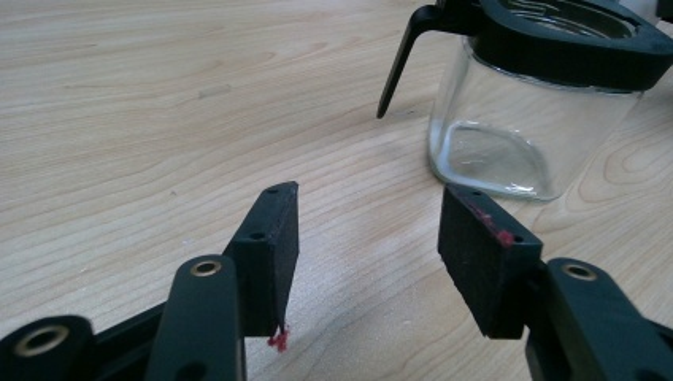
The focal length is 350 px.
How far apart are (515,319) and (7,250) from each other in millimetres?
177

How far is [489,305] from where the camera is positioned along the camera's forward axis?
74mm

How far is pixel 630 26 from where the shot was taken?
145 millimetres

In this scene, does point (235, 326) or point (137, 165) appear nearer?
point (235, 326)

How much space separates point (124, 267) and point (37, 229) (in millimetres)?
44

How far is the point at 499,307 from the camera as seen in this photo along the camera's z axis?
2.86 inches

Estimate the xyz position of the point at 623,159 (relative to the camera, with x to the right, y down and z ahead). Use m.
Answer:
(0.182, -0.020, 0.217)

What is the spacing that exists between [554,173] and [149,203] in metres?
0.189

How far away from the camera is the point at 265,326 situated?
7.4cm

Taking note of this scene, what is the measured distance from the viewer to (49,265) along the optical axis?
130 mm

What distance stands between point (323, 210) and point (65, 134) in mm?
145

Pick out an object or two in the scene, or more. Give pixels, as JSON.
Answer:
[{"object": "glass jar", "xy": [508, 135]}]

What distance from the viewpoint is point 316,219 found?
0.523 feet

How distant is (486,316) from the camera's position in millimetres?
76

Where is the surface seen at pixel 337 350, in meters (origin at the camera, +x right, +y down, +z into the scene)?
(0.000, 0.055, 0.119)

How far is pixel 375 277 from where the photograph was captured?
14.1 centimetres

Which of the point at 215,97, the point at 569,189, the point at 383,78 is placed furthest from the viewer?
the point at 383,78

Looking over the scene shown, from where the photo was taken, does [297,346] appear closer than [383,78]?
Yes
